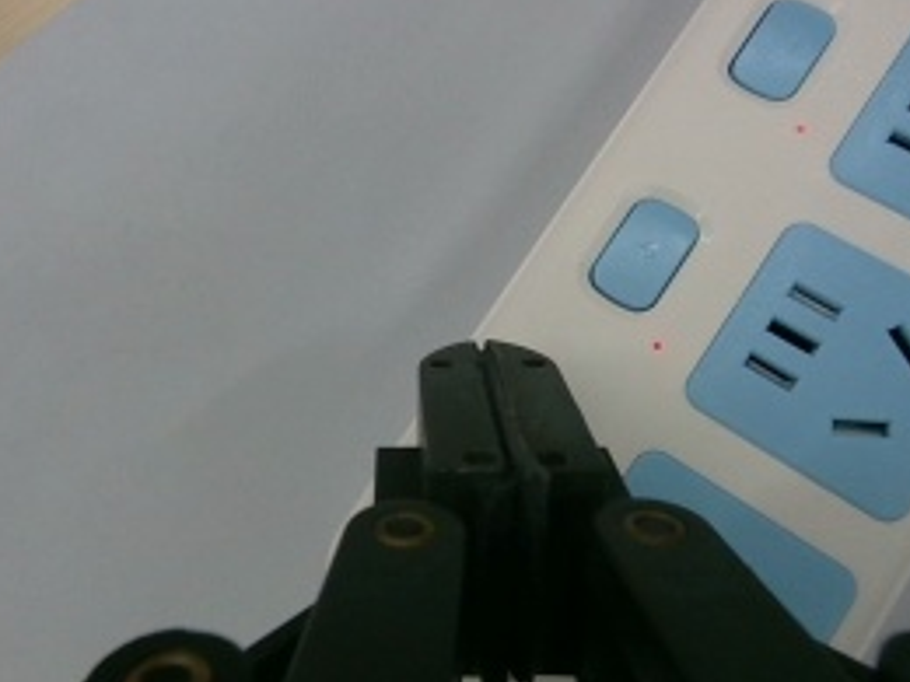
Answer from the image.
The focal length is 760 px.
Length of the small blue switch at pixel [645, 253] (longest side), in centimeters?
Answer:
Around 1.8 cm long.
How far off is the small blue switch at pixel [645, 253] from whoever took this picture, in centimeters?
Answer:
It's about 12.0 cm away.
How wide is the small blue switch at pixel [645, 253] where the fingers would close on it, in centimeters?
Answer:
roughly 1.1 cm
